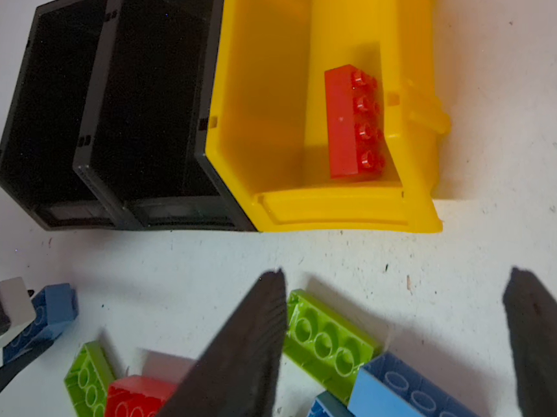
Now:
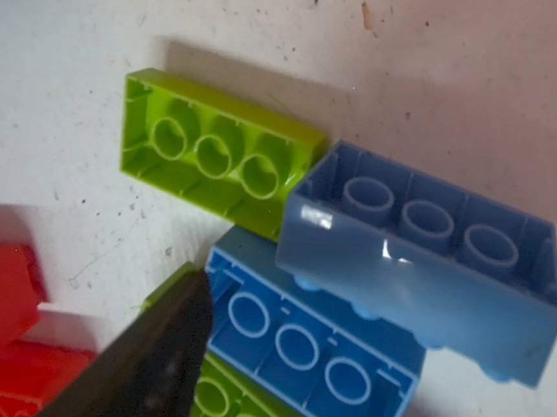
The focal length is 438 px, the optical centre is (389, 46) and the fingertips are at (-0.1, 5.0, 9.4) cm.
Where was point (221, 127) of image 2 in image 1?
[328, 329]
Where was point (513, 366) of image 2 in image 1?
out of view
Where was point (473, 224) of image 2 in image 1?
[445, 411]
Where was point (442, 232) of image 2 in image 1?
[429, 408]
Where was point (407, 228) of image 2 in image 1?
[413, 402]
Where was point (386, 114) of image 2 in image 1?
[412, 339]
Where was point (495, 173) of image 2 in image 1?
[463, 385]
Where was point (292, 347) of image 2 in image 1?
out of view
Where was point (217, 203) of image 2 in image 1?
[319, 375]
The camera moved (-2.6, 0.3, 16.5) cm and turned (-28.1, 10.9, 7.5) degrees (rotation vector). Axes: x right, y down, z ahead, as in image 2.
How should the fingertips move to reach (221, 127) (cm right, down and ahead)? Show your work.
In image 1: (328, 329)
Lens distortion: small
With the camera's turn undone = (328, 329) rotated by (28.1, -10.9, -7.5) degrees = (276, 97)
Disparity in x = 276 - 221 = 55 px
Pixels from centre = 276 - 389 = -113 px
Depth = (focal length * move right - pixels from centre * move ahead) / disparity = (438 * (-2.6) - (-113) * 16.5) / 55 = (-1138.8 - (-1864.5)) / 55 = 725.7 / 55 = 13.2 cm
Right of the camera = (x - centre x) * depth / focal length = (221 - 389) * 13.2 / 438 = -5.1 cm
Down from the camera = (y - centre y) * depth / focal length = (127 - 46) * 13.2 / 438 = 2.4 cm
From the fingertips = (right, down, depth) - fingertips = (-5.1, 2.4, 13.2) - (-0.1, 5.0, 9.4) = (-5.0, -2.6, 3.8) cm
If I closed now, would that point be between the fingertips? no
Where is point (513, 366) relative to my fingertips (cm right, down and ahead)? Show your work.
In image 1: out of view, so can't triangulate
Depth ≈ 9.5 cm
Right of the camera ≈ 2.7 cm
Down from the camera ≈ 6.5 cm
From the fingertips = (right, down, depth) - fingertips = (2.7, 6.5, 9.5) - (-0.1, 5.0, 9.4) = (2.8, 1.5, 0.1) cm
If I closed now, would that point be between the fingertips? maybe
